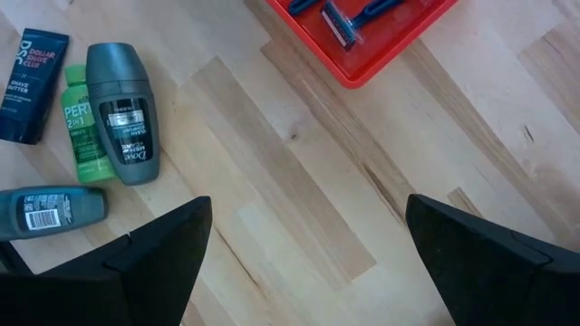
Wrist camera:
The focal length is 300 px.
(1) Nudging the green tube sideways with fingers on its right side in the camera's view: toward the gripper or away from the gripper?
Solution: away from the gripper
(2) To push the grey oval bottle at pixel (122, 114) off the farther of the photo's left and right edges, which side of it do I poke, left or right?
Solution: left
(3) If this photo were rotated 90 degrees counterclockwise, would the grey oval bottle at pixel (122, 114) end up nearer the bottom or top?
Solution: bottom
(4) Which answer, left or right, is the mistaken side of the gripper where the green tube sits in the camera view?
Solution: right
